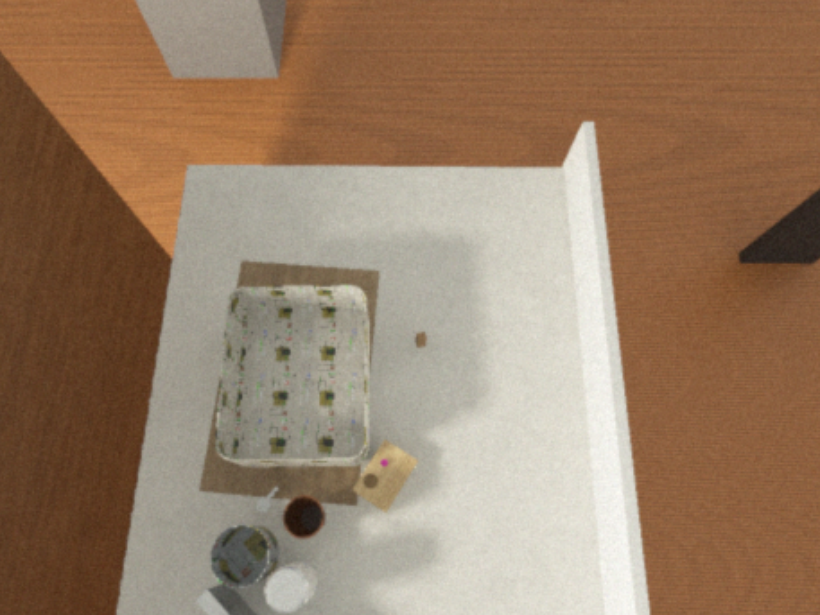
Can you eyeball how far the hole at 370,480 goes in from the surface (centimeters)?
around 1.9 cm
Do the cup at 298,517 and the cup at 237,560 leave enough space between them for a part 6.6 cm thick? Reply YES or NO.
NO
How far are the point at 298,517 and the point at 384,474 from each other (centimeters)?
around 16.6 cm
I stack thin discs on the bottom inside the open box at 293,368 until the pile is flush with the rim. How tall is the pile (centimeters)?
around 10.9 cm
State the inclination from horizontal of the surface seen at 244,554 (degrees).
around 0°
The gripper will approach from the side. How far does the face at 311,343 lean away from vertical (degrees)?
around 90°
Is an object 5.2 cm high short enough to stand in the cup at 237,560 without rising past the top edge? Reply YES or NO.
YES
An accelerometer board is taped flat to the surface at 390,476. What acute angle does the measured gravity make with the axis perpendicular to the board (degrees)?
around 1°
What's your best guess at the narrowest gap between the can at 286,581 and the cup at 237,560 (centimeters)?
around 1.3 cm
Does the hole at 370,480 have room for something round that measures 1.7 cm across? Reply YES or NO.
YES
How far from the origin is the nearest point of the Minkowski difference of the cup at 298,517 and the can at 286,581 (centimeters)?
around 4.1 cm
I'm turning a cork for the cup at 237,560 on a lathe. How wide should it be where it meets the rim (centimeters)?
around 9.2 cm
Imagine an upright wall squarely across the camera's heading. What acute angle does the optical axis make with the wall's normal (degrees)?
around 69°
